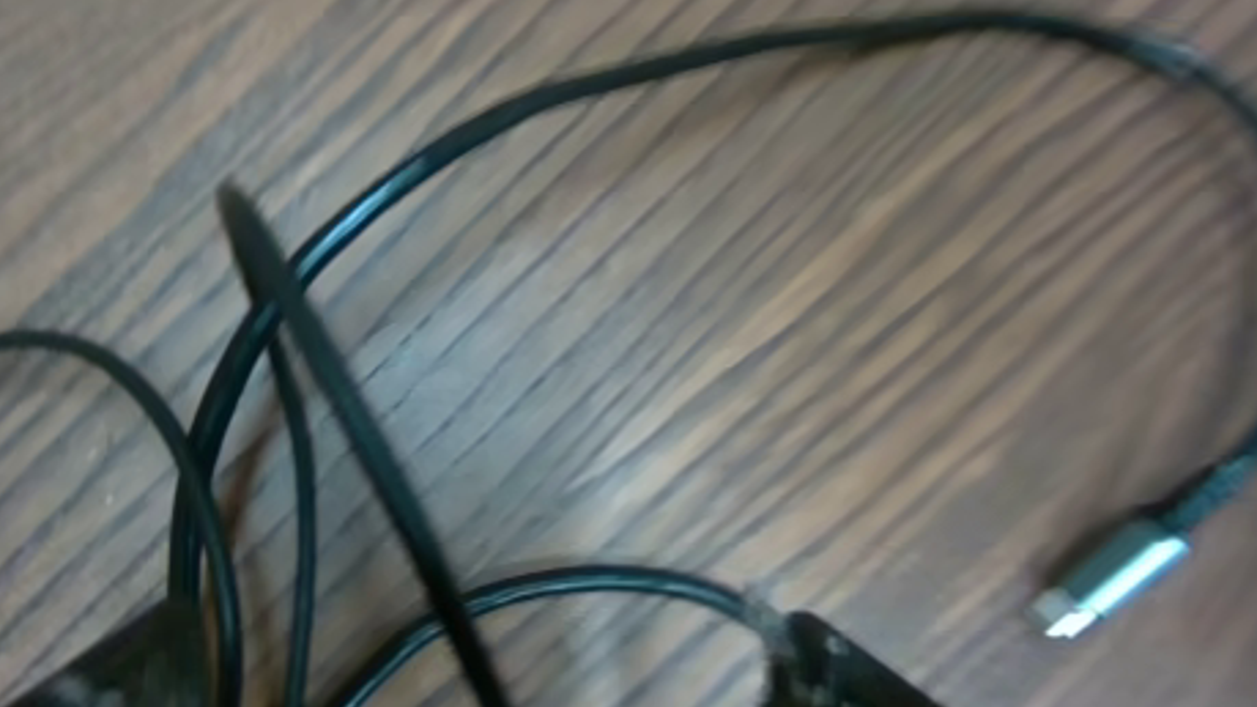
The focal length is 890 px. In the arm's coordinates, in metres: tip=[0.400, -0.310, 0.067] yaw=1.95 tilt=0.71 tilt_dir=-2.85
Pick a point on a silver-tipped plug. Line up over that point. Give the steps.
Silver-tipped plug: at (1146, 549)
Where the gripper would land: (465, 615)
Offset right in the picture ≈ 0.133 m
Offset up in the picture ≈ 0.013 m
Picture right, in the arm's axes = (cos(yaw), sin(yaw)) = (cos(1.95), sin(1.95)) = (-0.370, 0.929)
Picture up, in the arm's axes = (-sin(yaw), cos(yaw)) = (-0.929, -0.370)
Move = offset right × picture right + offset up × picture up = 0.133 × (-0.370, 0.929) + 0.013 × (-0.929, -0.370) = (-0.061, 0.119) m
New position = tip + move = (0.400, -0.310) + (-0.061, 0.119) = (0.339, -0.191) m
Distance to move = √((-0.061)² + 0.119²) = 0.134 m
Lined up before the move (within 0.02 m)? 0.134 ≥ 0.02, so no
